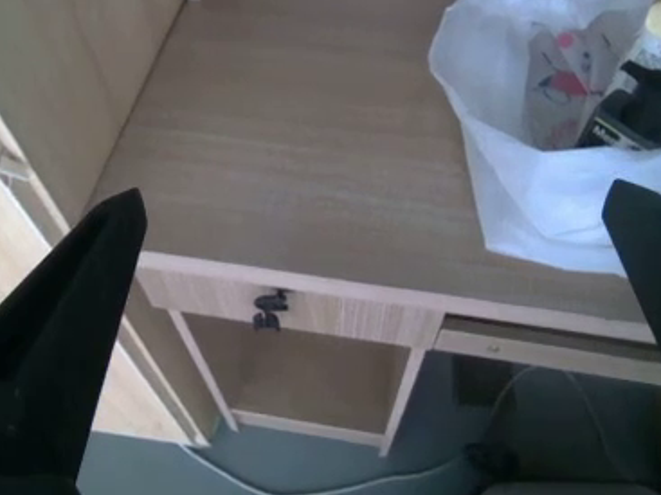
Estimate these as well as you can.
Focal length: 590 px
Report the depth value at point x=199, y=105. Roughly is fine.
0.57 m
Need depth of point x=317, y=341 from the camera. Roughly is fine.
1.07 m
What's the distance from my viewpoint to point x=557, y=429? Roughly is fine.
1.11 m
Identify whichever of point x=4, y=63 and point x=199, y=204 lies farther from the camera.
Point x=199, y=204
